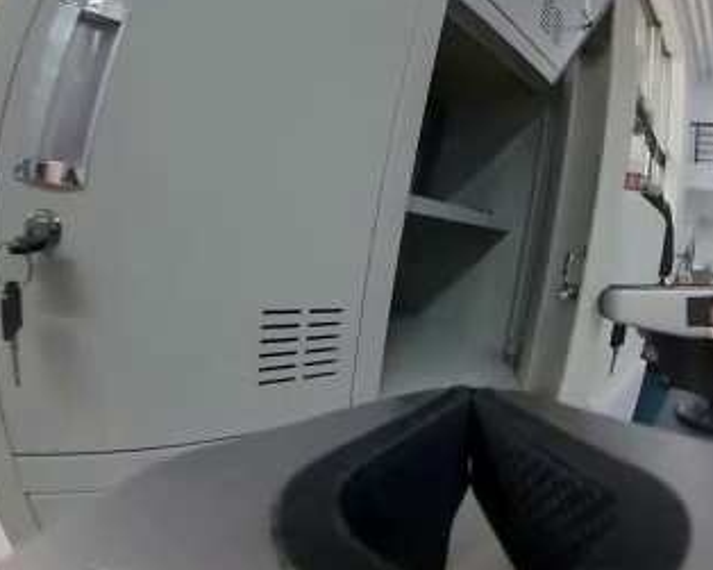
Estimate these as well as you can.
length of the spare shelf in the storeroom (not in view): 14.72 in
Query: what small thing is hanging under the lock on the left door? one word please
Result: key
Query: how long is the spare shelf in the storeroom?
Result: the spare shelf is 14.72 in long.
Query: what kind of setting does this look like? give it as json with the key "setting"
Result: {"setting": "indoor room with metal lockers"}
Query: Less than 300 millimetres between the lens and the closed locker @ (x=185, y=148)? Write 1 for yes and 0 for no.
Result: 1
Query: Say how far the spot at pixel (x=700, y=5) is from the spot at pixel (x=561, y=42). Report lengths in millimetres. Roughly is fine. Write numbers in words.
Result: Five thousand three hundred sixty-nine millimetres
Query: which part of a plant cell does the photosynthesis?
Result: the chloroplast
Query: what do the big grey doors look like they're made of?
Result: painted metal
